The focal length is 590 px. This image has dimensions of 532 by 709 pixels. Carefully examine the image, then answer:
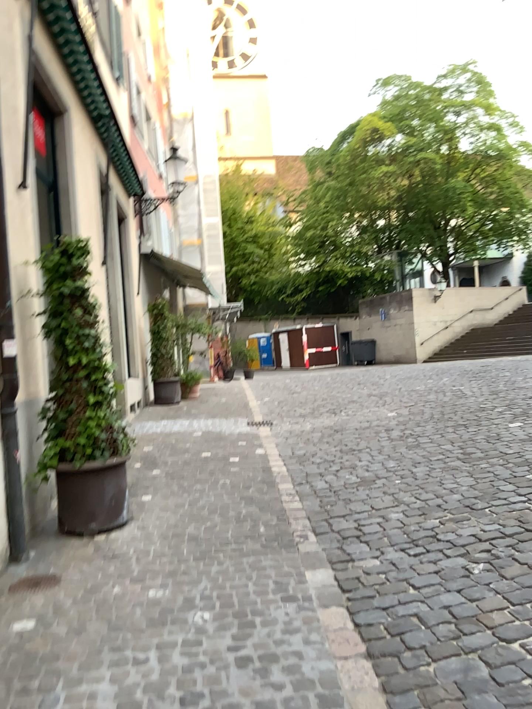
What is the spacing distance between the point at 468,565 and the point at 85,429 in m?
2.69

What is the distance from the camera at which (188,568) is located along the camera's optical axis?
351 cm

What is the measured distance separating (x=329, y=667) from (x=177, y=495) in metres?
2.69

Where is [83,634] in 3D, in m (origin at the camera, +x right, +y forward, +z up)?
(-0.88, 2.80, -1.34)

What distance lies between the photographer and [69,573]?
11.5 ft

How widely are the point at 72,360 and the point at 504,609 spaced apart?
3195 mm

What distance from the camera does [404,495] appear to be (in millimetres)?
4617

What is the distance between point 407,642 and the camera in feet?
8.49

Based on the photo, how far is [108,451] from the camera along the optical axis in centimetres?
434

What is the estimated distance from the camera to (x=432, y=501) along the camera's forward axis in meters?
4.42

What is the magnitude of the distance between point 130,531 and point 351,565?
1.63 meters

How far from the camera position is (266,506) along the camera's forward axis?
460 cm

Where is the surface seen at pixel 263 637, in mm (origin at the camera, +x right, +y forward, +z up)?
(-18, 2697, -1303)

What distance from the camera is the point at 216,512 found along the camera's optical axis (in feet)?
14.7

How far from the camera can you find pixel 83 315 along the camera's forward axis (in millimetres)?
4398

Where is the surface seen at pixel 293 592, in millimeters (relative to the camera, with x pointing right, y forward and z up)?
(141, 3125, -1275)

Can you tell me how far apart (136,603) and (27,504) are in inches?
65.6
